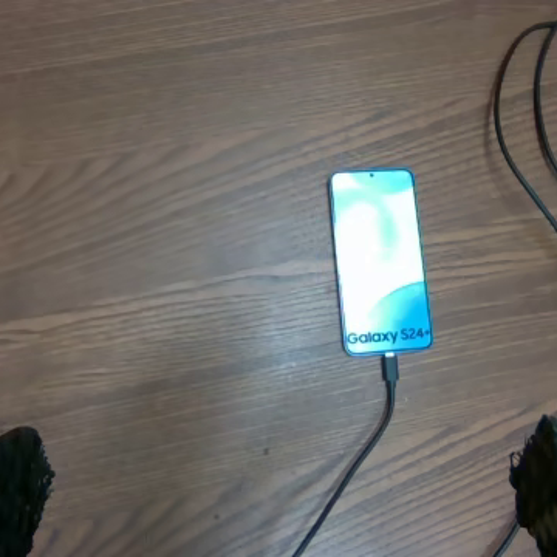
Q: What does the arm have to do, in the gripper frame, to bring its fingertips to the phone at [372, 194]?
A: Right by 6.9 cm, then down by 5.3 cm, then forward by 35.2 cm.
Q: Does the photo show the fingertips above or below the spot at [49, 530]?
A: Above.
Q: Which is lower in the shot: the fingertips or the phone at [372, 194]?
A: The fingertips.
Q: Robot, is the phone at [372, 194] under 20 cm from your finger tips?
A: No.
